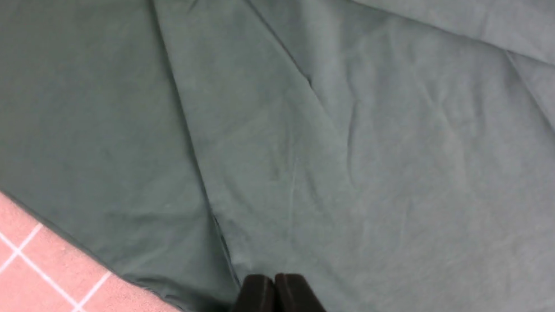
In camera coordinates, the fabric at column 391, row 165 has a depth of 289 mm.
Between the fabric at column 391, row 165 and the surface at column 359, row 3, the distance is 92 mm.
The range from the camera to the surface at column 266, row 53 is 289 mm.
